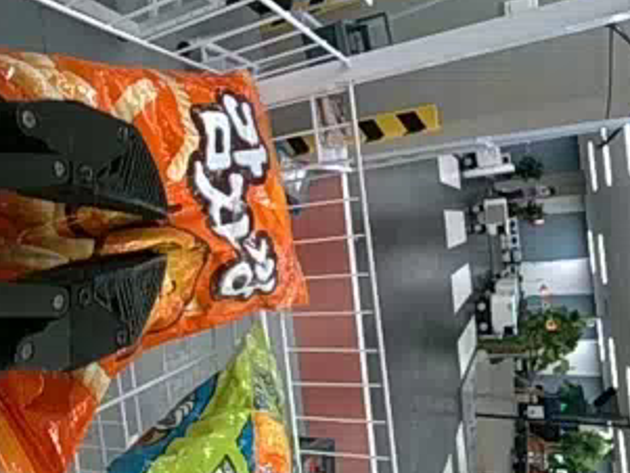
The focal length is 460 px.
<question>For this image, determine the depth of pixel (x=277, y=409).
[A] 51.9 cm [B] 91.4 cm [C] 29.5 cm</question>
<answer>C</answer>
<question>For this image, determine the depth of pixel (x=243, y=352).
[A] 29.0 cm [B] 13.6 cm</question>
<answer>A</answer>
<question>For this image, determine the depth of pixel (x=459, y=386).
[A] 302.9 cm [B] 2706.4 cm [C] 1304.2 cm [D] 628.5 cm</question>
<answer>D</answer>
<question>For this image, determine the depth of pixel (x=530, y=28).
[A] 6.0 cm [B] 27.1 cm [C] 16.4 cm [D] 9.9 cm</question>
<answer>B</answer>
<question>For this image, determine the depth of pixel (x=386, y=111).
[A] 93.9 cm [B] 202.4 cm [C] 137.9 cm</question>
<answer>B</answer>
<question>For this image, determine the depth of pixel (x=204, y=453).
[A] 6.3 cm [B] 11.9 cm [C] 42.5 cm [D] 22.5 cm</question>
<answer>D</answer>
